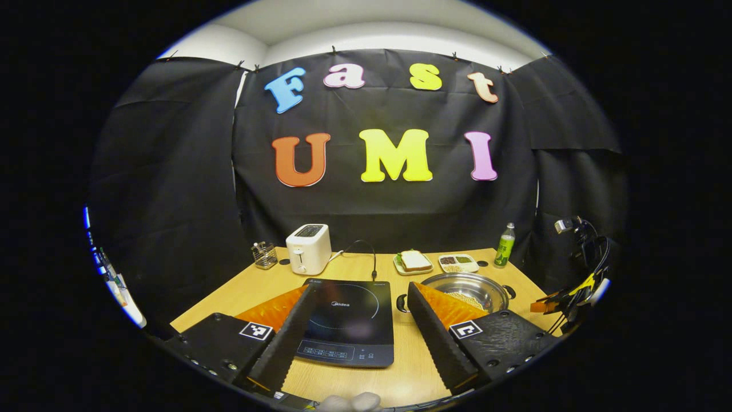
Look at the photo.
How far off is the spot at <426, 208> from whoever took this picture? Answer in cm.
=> It's 81.1 centimetres away.
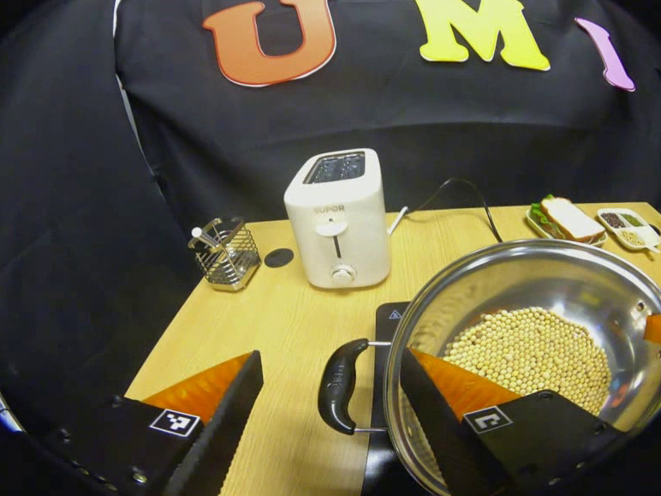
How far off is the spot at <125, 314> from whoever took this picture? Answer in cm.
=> It's 48.6 centimetres away.
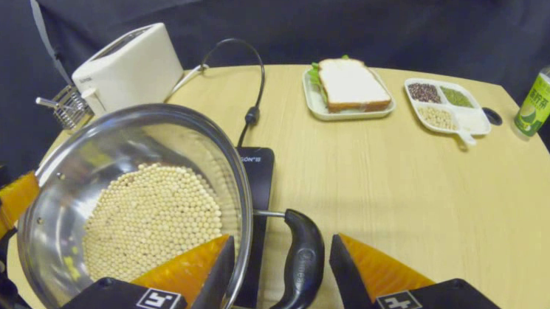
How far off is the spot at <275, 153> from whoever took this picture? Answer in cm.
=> It's 34.2 centimetres away.
